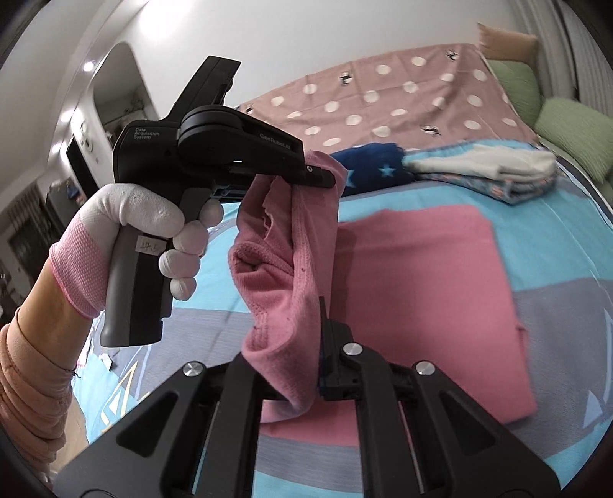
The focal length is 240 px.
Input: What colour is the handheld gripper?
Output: Black
Input: Compute the depth of point (133, 368) in camera coordinates. Give it in centimetres. Return JSON.
Output: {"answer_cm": 25.0}
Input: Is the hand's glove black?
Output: No, it's white with a pink cuff
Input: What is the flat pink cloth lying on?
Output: The patterned bed cover
Input: What distance is the spot at (276, 268) from the camera at? Give it in centimetres. Return JSON.
Output: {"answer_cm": 13.5}
